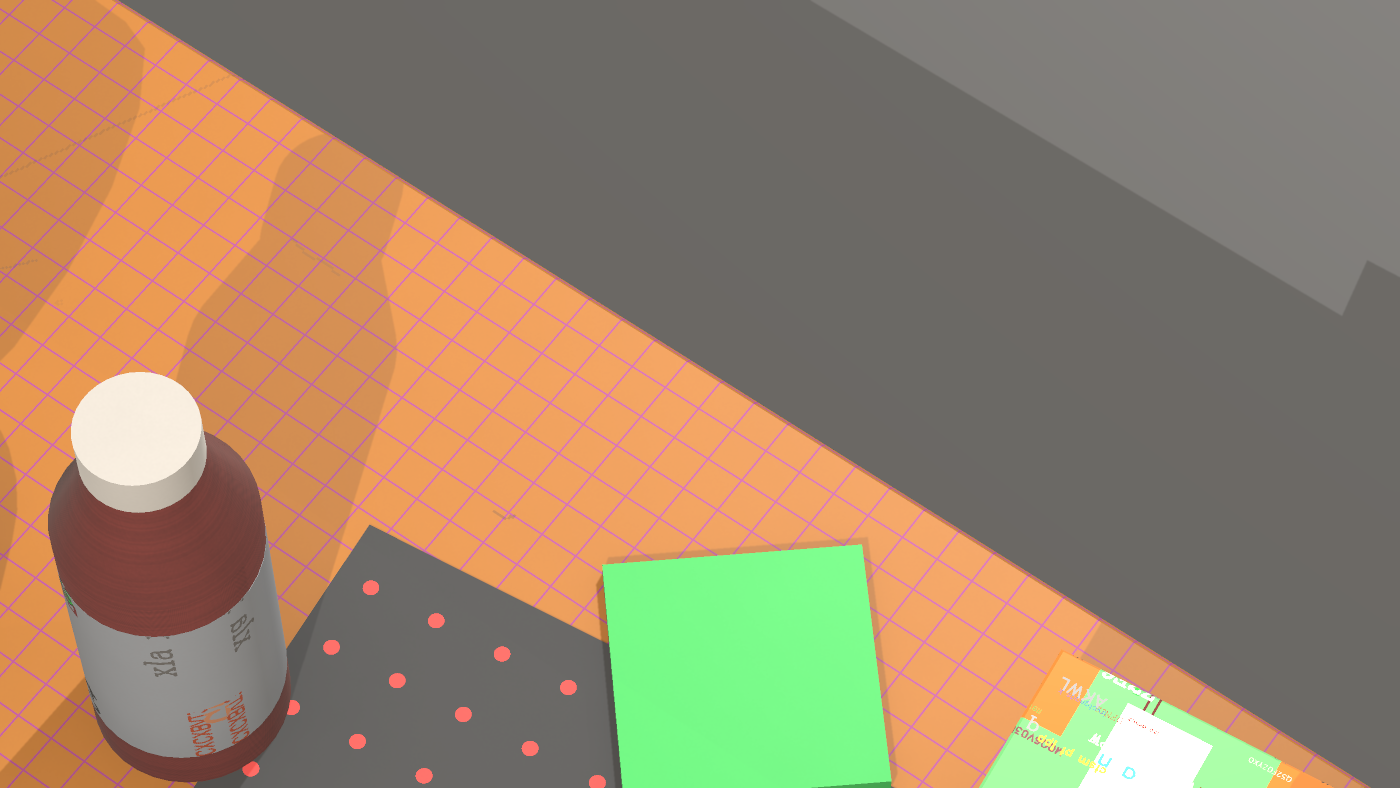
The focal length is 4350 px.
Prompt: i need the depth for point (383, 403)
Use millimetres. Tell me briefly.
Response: Point (383, 403) is at a depth of 1163 mm.

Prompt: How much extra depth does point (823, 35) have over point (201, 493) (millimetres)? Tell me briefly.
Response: Seen from the camera, point (823, 35) lies further off than point (201, 493) by about 540 mm.

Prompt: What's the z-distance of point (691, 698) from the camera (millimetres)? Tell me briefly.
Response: From the viewpoint of this photo, point (691, 698) is 1115 mm away.

